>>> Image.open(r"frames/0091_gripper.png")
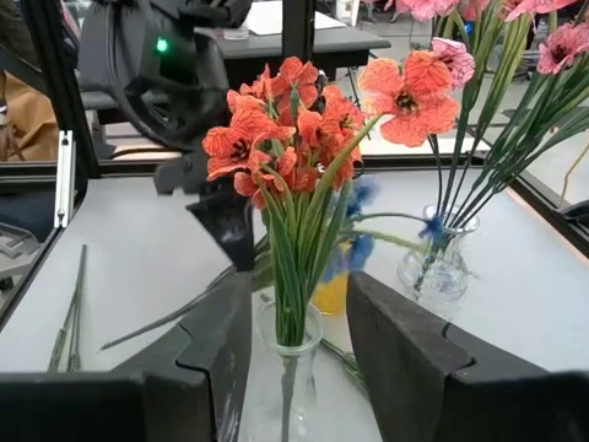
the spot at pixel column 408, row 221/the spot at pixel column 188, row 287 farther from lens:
the spot at pixel column 408, row 221
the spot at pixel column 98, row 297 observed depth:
44.8 centimeters
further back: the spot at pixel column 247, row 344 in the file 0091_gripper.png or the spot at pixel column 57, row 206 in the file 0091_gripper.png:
the spot at pixel column 57, row 206 in the file 0091_gripper.png
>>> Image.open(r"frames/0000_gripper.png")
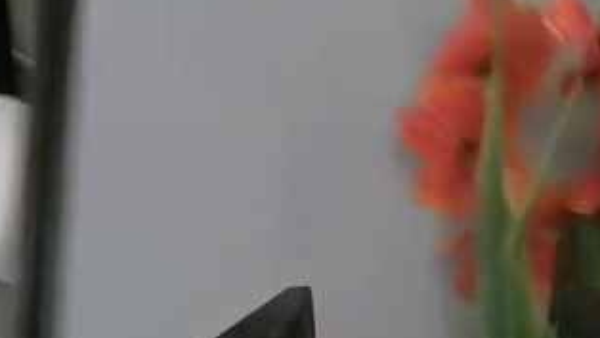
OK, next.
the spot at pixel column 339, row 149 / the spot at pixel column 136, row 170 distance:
6.5 centimeters
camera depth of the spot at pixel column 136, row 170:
20.1 centimeters
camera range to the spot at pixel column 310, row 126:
18.9 centimeters
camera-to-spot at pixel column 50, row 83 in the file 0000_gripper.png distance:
21.7 centimeters
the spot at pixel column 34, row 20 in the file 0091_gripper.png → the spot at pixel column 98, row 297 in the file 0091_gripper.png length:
37.9 centimeters
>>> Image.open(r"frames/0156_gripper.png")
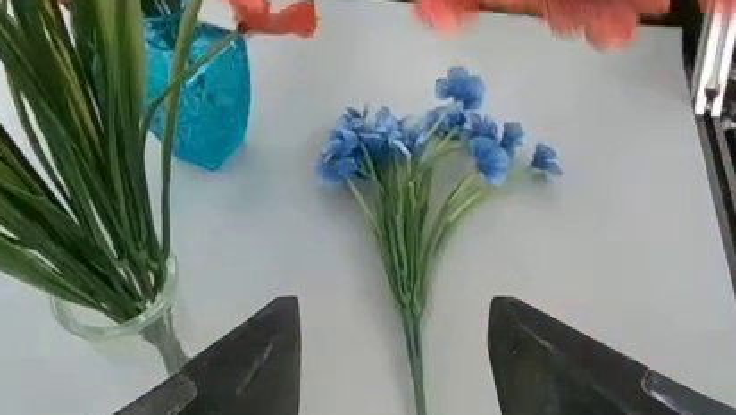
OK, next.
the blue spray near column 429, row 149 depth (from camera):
43.9 centimeters
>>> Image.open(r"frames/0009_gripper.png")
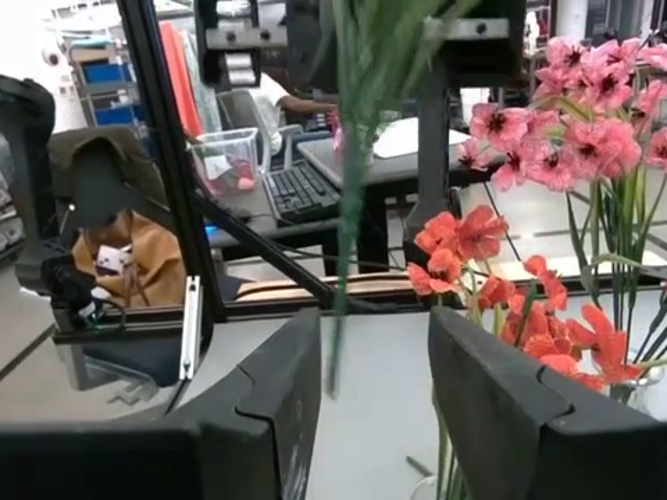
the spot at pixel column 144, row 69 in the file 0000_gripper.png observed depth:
21.0 centimeters
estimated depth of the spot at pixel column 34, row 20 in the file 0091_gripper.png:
49.8 centimeters
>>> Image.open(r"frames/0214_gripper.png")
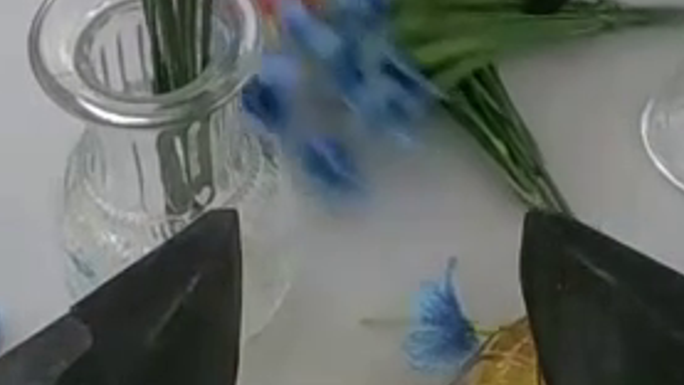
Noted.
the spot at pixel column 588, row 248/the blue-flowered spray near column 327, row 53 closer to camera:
the spot at pixel column 588, row 248
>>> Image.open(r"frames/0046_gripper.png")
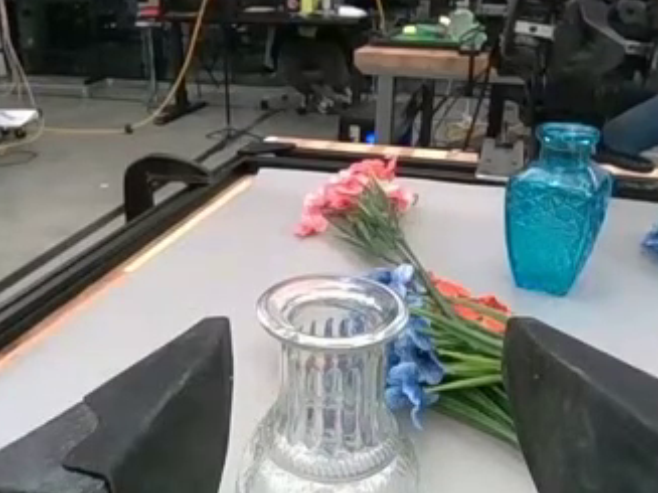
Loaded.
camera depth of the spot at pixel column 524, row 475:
33.7 centimeters
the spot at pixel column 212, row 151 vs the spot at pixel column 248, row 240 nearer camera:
the spot at pixel column 248, row 240
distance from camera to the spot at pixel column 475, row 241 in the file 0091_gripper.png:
57.9 centimeters
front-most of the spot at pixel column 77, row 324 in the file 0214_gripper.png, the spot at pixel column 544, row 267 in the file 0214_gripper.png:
the spot at pixel column 77, row 324 in the file 0214_gripper.png
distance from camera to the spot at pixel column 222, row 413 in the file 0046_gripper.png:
9.6 centimeters
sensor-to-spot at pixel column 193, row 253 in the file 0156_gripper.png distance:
38.9 centimeters
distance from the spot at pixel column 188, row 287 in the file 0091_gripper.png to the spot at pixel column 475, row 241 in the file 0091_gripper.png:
40.0 centimeters
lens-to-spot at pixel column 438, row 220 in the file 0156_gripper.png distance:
40.6 centimeters
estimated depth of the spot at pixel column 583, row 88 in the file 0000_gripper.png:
15.8 centimeters
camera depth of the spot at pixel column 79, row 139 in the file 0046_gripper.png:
423.1 centimeters
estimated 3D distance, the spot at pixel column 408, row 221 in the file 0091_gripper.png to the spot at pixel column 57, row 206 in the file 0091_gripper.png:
52.6 centimeters
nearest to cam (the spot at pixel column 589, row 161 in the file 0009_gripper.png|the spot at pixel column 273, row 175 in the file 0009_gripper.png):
the spot at pixel column 589, row 161 in the file 0009_gripper.png
